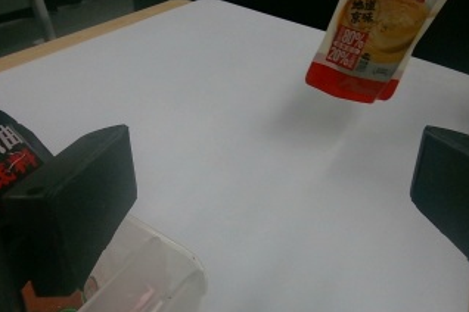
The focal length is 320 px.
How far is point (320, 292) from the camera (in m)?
0.212
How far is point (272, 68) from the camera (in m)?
0.435
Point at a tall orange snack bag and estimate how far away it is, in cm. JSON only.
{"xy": [390, 5], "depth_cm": 24.0}
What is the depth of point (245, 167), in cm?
29.3
